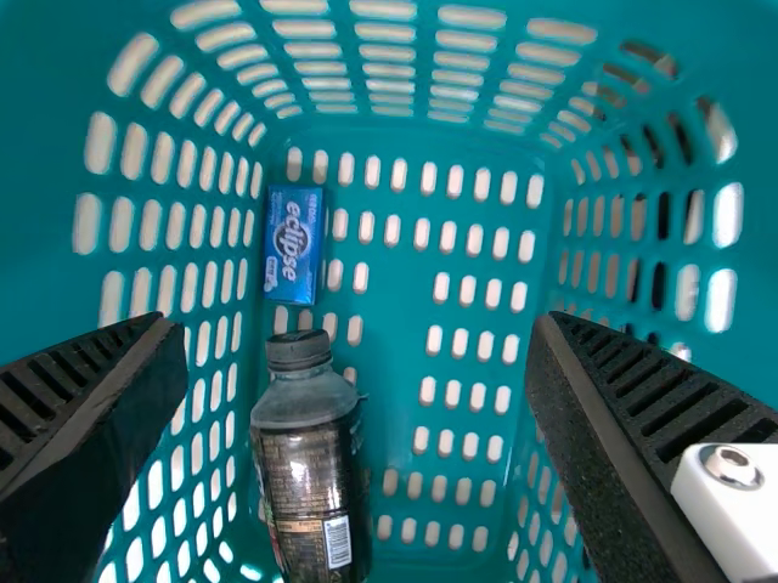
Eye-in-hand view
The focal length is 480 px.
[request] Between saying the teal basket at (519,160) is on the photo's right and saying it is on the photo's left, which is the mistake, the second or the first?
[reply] the second
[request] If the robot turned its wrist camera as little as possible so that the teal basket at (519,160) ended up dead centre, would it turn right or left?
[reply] right
